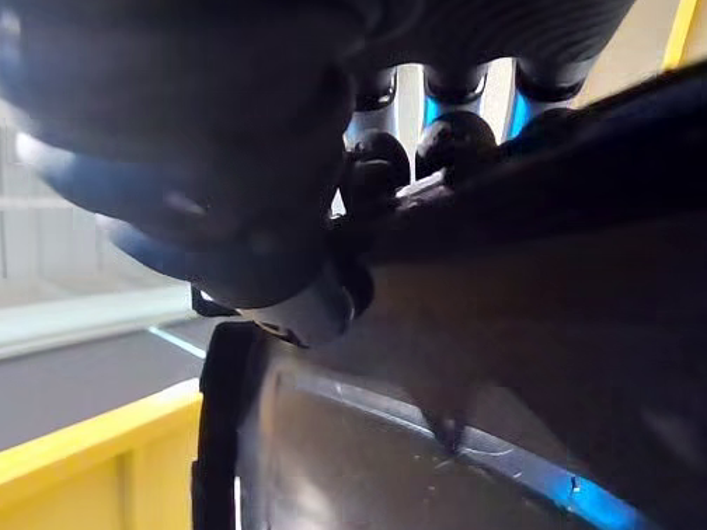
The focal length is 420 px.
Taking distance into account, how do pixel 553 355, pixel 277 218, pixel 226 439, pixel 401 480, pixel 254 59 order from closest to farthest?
1. pixel 254 59
2. pixel 277 218
3. pixel 553 355
4. pixel 401 480
5. pixel 226 439

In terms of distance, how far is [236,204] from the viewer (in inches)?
2.59

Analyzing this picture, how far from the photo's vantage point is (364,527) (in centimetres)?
14.2

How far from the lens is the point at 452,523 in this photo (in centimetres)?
11.9

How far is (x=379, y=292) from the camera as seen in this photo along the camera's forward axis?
111mm

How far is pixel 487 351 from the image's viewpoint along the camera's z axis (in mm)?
101

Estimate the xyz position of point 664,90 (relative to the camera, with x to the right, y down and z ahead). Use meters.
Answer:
(0.050, -0.028, 0.067)

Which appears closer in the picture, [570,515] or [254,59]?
[254,59]

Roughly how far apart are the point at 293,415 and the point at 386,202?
99mm

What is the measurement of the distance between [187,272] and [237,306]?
0.041 ft

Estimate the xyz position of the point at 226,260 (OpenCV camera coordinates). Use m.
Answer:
(-0.023, -0.001, 0.078)

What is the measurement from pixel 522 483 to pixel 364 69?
102 mm

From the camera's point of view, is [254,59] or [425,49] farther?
[425,49]

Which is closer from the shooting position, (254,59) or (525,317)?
(254,59)

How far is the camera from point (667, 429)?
0.264ft

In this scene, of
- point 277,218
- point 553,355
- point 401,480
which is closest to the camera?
point 277,218

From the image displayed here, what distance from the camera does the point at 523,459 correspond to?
10.2cm

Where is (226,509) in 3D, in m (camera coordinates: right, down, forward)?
(-0.058, 0.112, 0.191)

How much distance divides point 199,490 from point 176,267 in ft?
0.521

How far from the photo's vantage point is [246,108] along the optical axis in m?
0.054

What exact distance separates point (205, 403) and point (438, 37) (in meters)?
0.179

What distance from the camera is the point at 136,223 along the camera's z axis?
0.070 meters

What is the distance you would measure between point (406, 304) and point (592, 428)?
0.051 meters
